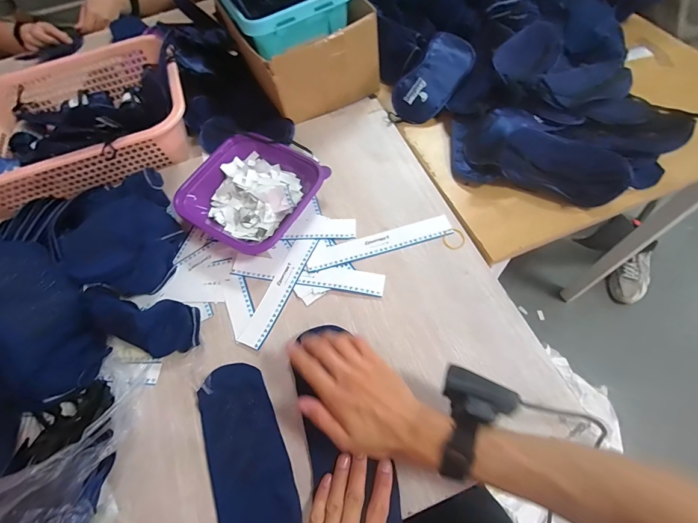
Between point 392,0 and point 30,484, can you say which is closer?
point 30,484

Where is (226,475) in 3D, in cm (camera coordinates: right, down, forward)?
(-13.7, 24.0, 38.1)

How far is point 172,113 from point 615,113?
705mm

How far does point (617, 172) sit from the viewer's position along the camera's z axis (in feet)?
1.585

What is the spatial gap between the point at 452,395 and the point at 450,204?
0.968ft

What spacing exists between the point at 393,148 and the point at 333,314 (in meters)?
0.314

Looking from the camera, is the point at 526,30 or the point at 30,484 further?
the point at 526,30

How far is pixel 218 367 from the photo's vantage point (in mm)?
431

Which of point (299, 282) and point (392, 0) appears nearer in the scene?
point (299, 282)

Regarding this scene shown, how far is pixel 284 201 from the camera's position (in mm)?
483

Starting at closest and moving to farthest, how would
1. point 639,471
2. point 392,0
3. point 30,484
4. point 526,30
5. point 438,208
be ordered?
point 639,471 < point 30,484 < point 438,208 < point 526,30 < point 392,0

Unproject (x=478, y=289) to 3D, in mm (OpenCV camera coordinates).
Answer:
(173, 38, 459)

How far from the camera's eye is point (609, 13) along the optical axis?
67.3cm

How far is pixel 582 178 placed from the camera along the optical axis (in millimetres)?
498

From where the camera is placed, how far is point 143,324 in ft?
1.432

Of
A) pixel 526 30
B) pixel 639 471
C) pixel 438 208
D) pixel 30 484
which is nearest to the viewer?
pixel 639 471

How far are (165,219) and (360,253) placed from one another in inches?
11.61

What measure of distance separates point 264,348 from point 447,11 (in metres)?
0.689

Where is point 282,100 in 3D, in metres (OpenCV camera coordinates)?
(-0.113, -0.276, 0.583)

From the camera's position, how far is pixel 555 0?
0.657 metres

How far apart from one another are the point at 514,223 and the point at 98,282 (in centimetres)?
58.5

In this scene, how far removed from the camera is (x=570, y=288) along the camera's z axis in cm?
116.3

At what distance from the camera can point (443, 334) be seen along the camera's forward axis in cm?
43.6
